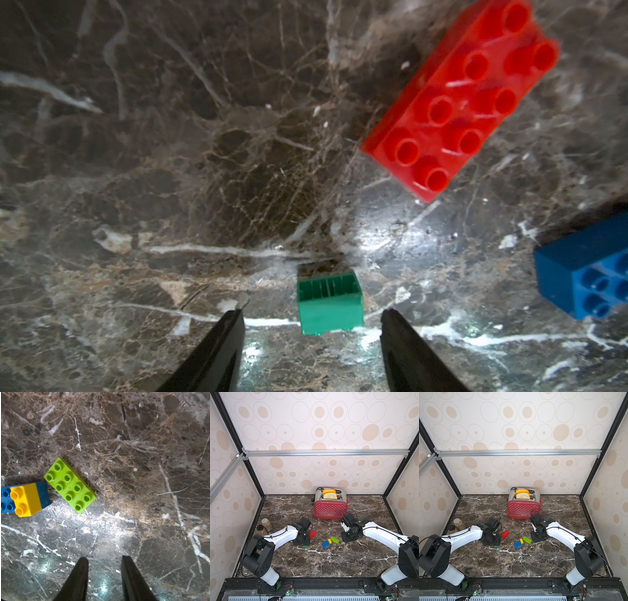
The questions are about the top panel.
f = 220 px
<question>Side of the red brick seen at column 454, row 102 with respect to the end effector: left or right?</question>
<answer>Right.</answer>
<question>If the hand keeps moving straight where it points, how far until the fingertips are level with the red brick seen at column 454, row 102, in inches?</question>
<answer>Roughly 0.8 inches ahead of the tips.</answer>
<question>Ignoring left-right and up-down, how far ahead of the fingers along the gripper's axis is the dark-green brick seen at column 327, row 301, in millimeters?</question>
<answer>Close to 10 millimeters.</answer>
